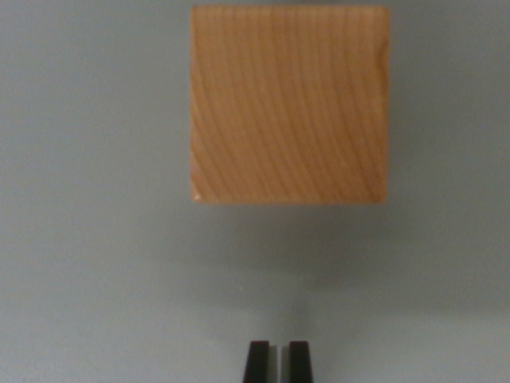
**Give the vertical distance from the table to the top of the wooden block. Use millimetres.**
43 millimeters

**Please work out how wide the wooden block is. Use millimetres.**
44 millimeters

